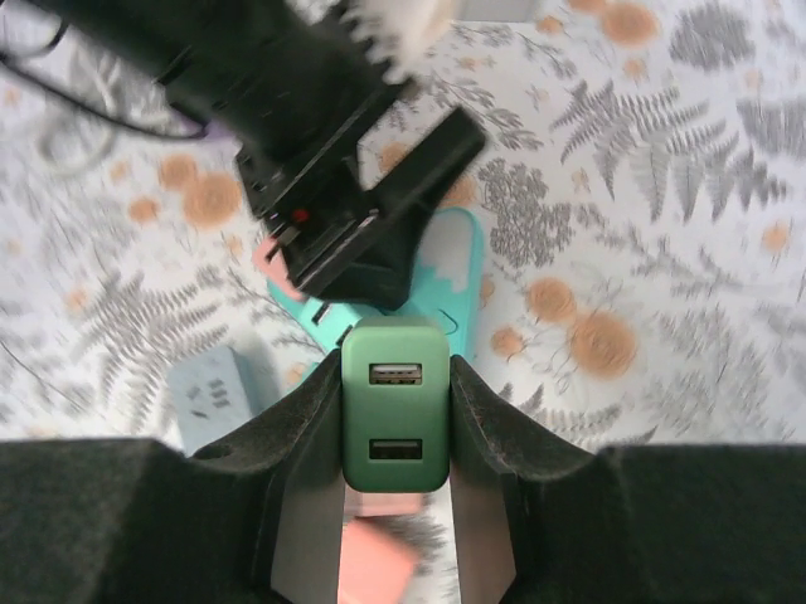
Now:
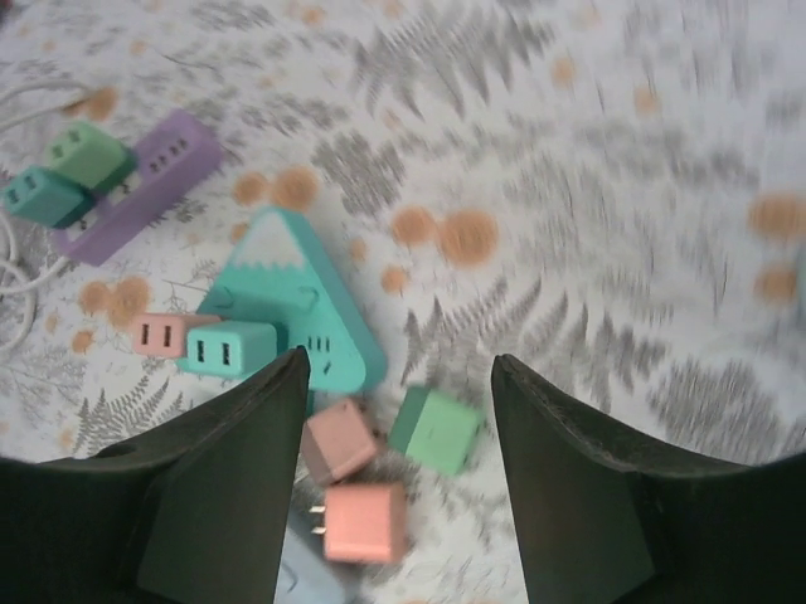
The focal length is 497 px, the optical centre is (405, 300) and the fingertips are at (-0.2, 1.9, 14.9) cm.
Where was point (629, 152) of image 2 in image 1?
[802, 357]
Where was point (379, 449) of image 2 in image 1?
[417, 509]
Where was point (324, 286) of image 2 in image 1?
[467, 324]
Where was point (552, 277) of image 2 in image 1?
[667, 433]
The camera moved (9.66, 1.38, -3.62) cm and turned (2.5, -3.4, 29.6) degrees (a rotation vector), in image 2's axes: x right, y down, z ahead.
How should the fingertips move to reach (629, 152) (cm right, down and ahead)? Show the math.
In image 1: (802, 357)
Lens distortion: small
Without the rotation = (802, 357) rotated by (-2.5, 3.4, -29.6) degrees = (831, 160)
Shift in x = 831 - 629 = 202 px
Pixels from centre = 831 - 405 = 426 px
Depth = (focal length * move right - pixels from centre * move ahead) / shift = (497 * 9.66 - 426 * (-3.62)) / 202 = (4801.02 - (-1542.12)) / 202 = 6343.14 / 202 = 31.4 cm
Right of the camera ~ 14.3 cm
Down from the camera ~ -9.4 cm
From the fingertips = (right, down, depth) - fingertips = (14.3, -9.4, 31.4) - (-0.2, 1.9, 14.9) = (14.5, -11.3, 16.5) cm
Between the fingers? no
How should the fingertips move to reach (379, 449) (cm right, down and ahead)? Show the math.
In image 1: (417, 509)
Lens distortion: small
Without the rotation = (417, 509) rotated by (-2.5, 3.4, -29.6) degrees = (556, 494)
Shift in x = 556 - 379 = 177 px
Pixels from centre = 556 - 405 = 151 px
Depth = (focal length * move right - pixels from centre * move ahead) / shift = (497 * 9.66 - 151 * (-3.62)) / 177 = (4801.02 - (-546.62)) / 177 = 5347.64 / 177 = 30.2 cm
Right of the camera = (x - centre x) * depth / focal length = (379 - 405) * 30.2 / 497 = -1.6 cm
Down from the camera = (y - centre y) * depth / focal length = (449 - 300) * 30.2 / 497 = 9.1 cm
From the fingertips = (right, down, depth) - fingertips = (-1.6, 9.1, 30.2) - (-0.2, 1.9, 14.9) = (-1.4, 7.2, 15.3) cm
Between the fingers? no
